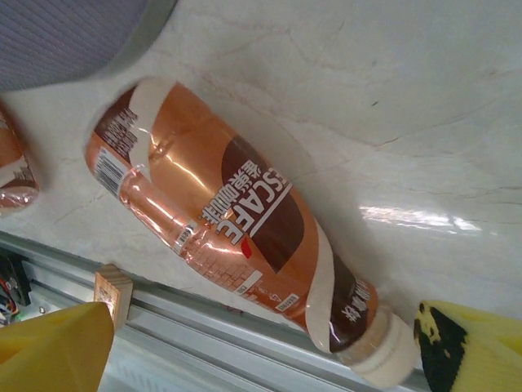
Query: how much the gripper must go left-right, up-down and front-back for touching the brown bottle near x=229, y=221? (Unit: centimeters) Digits only. Count right and up and forward as positive.
Result: (-1.2, 1.2, 3.5)
